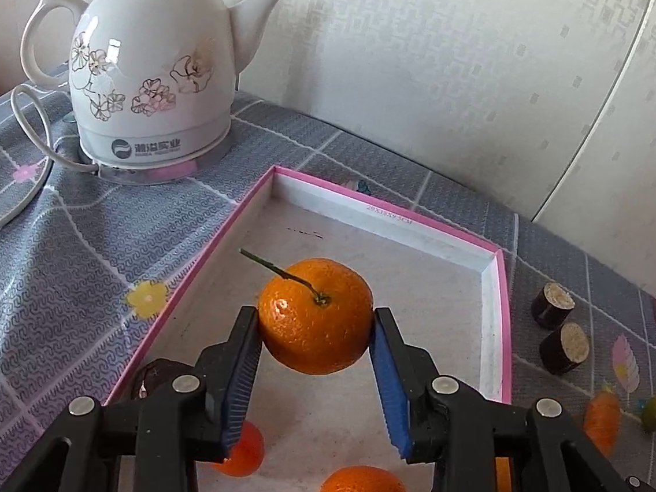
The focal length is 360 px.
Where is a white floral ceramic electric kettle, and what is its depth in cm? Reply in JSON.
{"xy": [152, 66], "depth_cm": 20.9}
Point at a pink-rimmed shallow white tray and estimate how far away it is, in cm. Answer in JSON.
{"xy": [500, 317], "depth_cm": 20.2}
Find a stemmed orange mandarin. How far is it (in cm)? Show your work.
Location: (315, 315)
Endpoints: (258, 310), (372, 322)
Span in the image = √((372 − 258)² + (322 − 310)²) = 115 px
True span ≈ 3.7 cm
Depth = focal length × true span ÷ span in the image = 360 × 3.7 ÷ 115 = 11.6 cm
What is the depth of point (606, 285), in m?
0.286
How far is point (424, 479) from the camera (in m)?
0.145
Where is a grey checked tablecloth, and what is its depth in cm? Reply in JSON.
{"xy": [28, 283], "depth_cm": 15.2}
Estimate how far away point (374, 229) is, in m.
0.267
